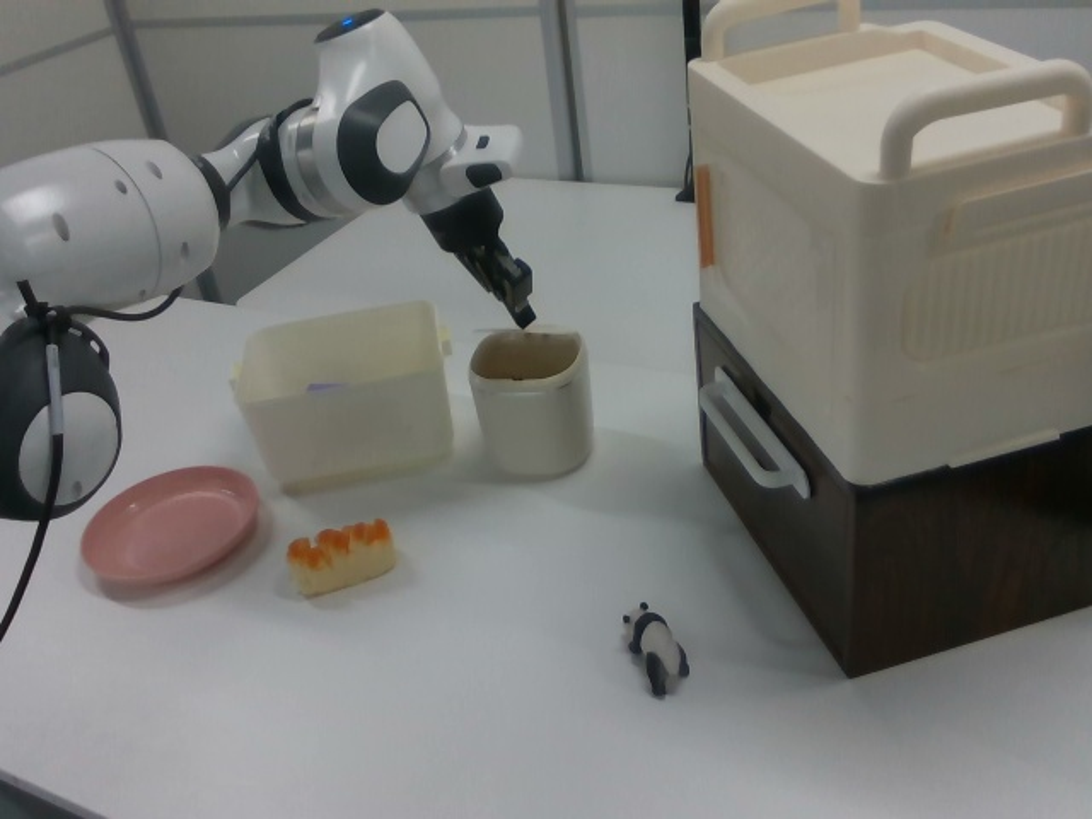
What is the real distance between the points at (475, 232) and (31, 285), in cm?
47.2
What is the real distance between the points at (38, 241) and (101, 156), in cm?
8.5
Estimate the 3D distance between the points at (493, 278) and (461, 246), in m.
0.060
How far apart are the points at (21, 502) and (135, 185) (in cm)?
21.8
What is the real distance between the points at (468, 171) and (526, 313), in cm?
19.4
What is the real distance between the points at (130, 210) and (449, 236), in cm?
39.5
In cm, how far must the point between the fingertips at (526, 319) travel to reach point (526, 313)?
2.2
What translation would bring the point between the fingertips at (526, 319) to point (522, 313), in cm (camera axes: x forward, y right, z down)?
-2.4, -0.3, -0.5
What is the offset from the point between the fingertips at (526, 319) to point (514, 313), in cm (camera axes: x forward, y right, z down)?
-2.1, -1.2, -0.5
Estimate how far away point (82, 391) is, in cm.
59.4
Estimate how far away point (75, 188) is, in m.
0.637
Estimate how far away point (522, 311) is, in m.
1.101
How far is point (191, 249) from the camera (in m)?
0.700
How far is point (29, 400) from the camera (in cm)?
57.0
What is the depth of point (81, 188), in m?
0.639
